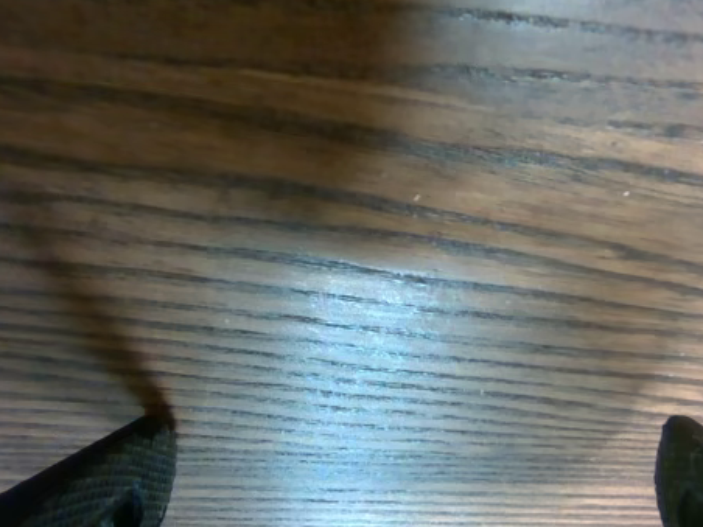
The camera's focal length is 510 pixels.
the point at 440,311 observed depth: 8.7 cm
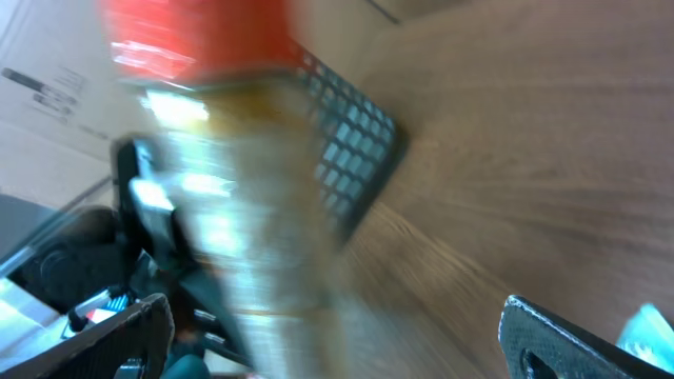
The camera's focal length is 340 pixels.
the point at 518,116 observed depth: 39.1 cm
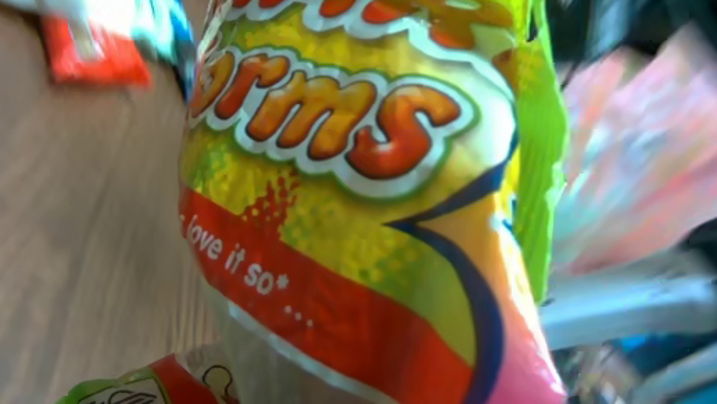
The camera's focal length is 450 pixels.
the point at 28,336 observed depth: 26.9 cm
